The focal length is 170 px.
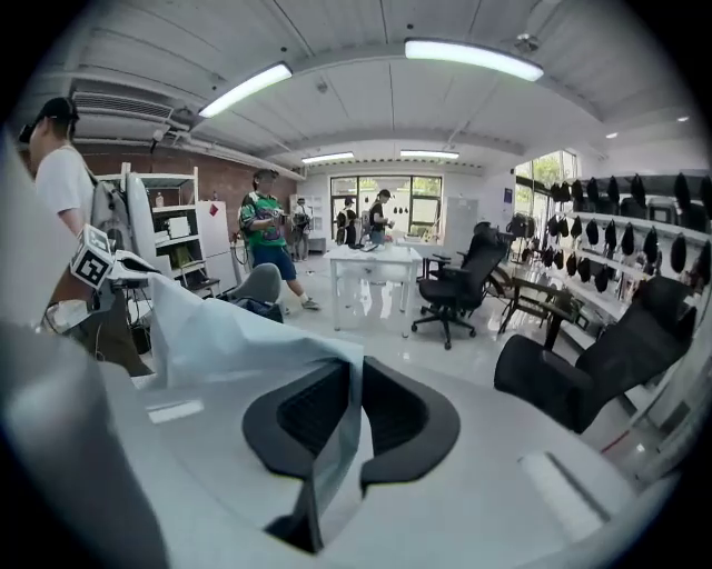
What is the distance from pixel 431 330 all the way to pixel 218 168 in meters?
4.523

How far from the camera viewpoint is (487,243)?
132.3 cm

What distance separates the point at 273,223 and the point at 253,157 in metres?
2.817

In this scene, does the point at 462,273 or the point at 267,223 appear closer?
the point at 462,273

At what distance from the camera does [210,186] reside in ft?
7.790

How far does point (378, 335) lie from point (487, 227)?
5.073 feet

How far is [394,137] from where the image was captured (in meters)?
2.609

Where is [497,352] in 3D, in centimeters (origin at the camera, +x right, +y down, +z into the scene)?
(134.4, 70.3, 122.4)

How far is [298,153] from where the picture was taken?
346.2 centimetres

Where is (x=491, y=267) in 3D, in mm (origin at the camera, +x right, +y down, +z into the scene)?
(1153, -94, 1197)

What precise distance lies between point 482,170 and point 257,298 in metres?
6.283

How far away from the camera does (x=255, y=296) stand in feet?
3.539

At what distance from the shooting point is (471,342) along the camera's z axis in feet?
4.602

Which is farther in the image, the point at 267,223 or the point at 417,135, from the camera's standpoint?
the point at 417,135

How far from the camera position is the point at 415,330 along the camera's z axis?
5.399ft

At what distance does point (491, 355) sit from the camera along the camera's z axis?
3.985ft

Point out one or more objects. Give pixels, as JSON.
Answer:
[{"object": "tablecloth", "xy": [221, 332]}]

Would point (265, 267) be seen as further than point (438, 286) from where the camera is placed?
No
